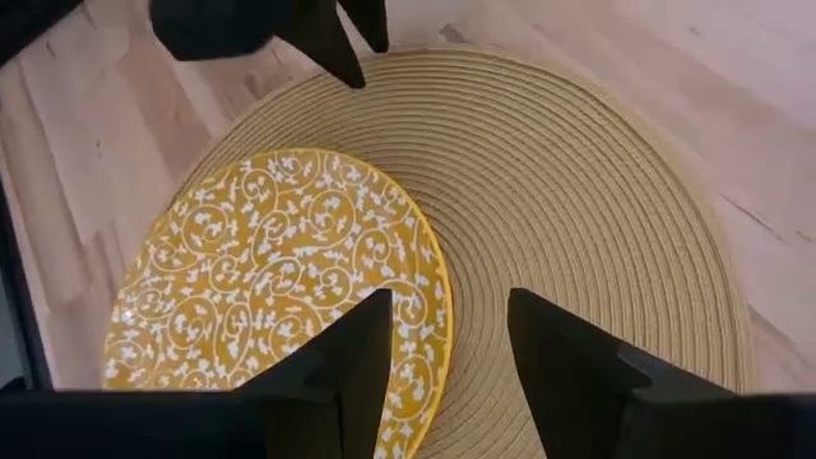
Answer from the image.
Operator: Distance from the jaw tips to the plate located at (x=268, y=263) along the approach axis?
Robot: About 13.1 cm
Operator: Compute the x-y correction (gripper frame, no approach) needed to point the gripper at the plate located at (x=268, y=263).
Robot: Left: 9.7 cm, down: 4.9 cm
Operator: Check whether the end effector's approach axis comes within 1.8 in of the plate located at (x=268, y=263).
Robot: Nope
